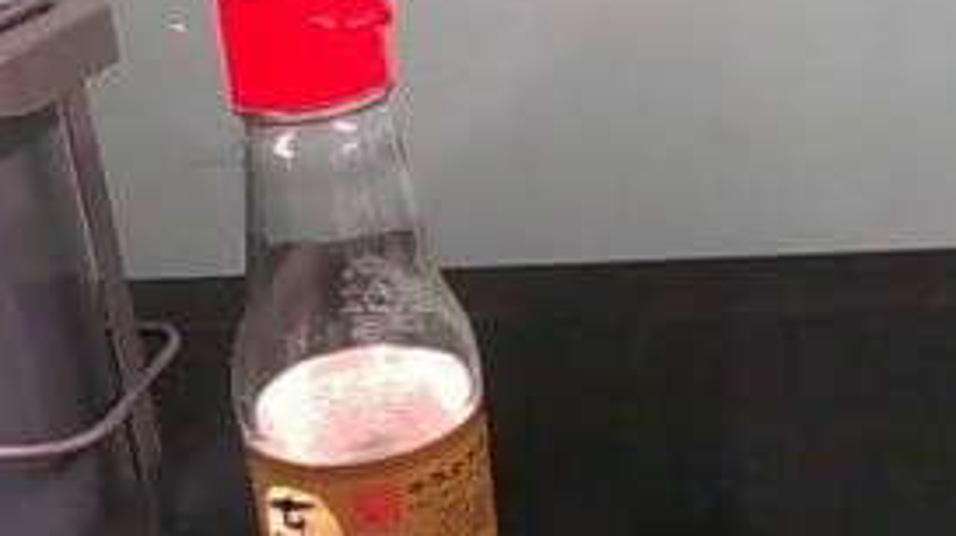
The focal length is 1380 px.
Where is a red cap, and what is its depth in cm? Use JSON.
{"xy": [302, 12], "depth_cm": 23.1}
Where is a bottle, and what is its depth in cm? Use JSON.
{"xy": [355, 348], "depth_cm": 25.0}
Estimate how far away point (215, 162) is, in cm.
91.7
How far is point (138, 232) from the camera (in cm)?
95.1
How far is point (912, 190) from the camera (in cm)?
82.8
